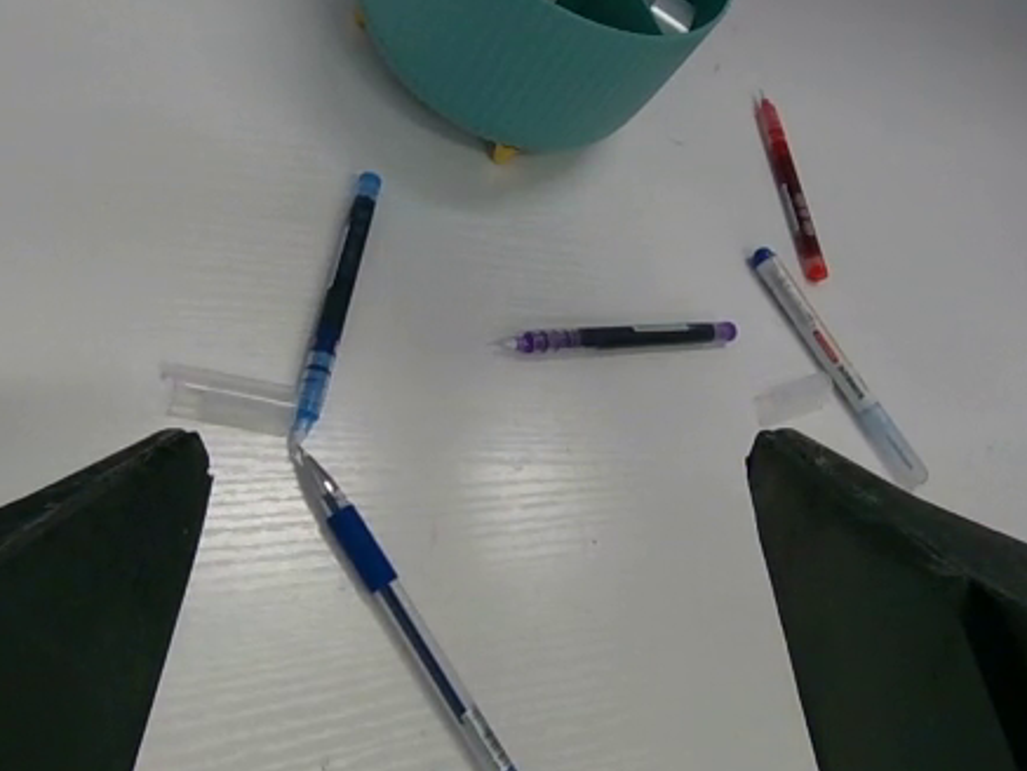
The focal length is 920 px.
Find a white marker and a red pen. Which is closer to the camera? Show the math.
White marker: pixel (884, 433), depth ≈ 43.5 cm
Red pen: pixel (795, 203), depth ≈ 48.4 cm
Compare the depths: 43.5 < 48.4
Answer: white marker
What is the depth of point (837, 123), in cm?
54.6
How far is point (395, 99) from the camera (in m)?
0.398
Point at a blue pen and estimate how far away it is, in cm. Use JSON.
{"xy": [351, 534], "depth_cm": 29.7}
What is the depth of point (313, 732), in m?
0.272
